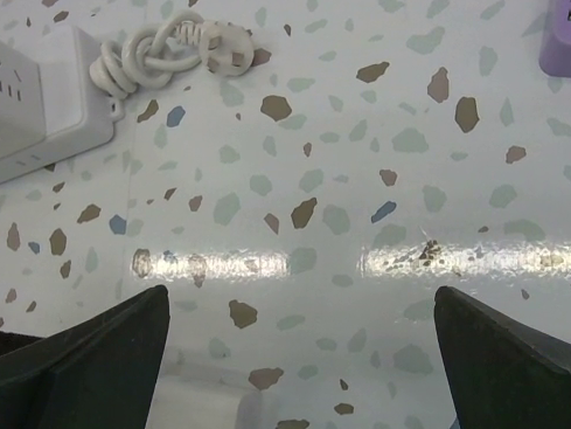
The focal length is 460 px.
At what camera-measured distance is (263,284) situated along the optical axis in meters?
0.27

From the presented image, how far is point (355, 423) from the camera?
9.21 inches

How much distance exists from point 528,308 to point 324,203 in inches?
4.75

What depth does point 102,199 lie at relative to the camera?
0.32m

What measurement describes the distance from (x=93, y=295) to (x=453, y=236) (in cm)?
22.8

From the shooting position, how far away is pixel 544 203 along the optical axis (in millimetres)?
228

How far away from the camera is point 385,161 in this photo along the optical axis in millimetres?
260

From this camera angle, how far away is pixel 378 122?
26.7 cm

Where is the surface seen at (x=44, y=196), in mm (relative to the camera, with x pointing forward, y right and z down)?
(335, -172, -12)

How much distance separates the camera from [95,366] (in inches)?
3.86

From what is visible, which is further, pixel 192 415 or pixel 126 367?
pixel 192 415

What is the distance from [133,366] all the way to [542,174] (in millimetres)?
215

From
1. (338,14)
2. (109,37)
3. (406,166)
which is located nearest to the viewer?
(406,166)

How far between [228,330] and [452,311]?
0.545 feet

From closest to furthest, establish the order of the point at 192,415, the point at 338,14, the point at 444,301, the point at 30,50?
the point at 444,301 < the point at 192,415 < the point at 338,14 < the point at 30,50

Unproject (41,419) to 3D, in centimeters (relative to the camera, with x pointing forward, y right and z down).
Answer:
(7.8, -4.2, 3.5)

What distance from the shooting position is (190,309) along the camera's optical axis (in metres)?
0.28

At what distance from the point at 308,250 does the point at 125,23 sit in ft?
0.72

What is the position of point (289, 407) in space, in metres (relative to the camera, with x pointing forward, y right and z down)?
(0.247, 0.002, 0.106)

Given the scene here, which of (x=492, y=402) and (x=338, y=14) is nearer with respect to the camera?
(x=492, y=402)

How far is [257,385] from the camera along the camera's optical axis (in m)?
0.26

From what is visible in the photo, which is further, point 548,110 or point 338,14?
point 338,14

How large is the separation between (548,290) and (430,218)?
0.07 metres
